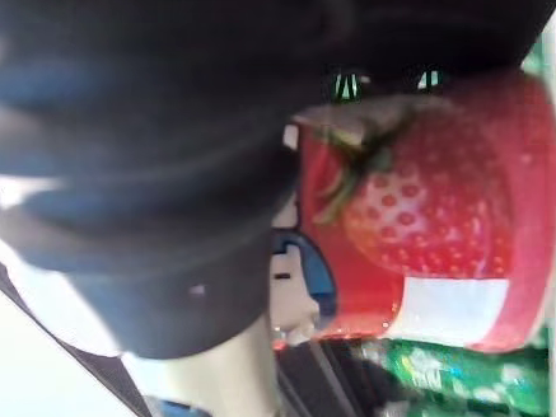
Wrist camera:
[request] Measure the straight-line distance from the spot at 484,73 to the spot at 459,13. Report lengths in inches. Number only.
[reply] 0.6
[request] What's the length of the vector from the spot at 522,187 to the spot at 347,172? Report lengths in inches. Number only.
[reply] 1.5
[request] What is the depth value of the spot at 347,172? Report lengths in inches. Number only.
[reply] 3.6
[request] depth from camera for the spot at 325,230
Report lengths in inches. Number only.
[reply] 3.6
[request] Compute the depth of the spot at 546,148 in camera coordinates. Report lengths in inches. Number only.
[reply] 3.2
[request] Tell me the distance from the viewpoint to the spot at 484,73. Report lengths in inches. Number only.
[reply] 3.9
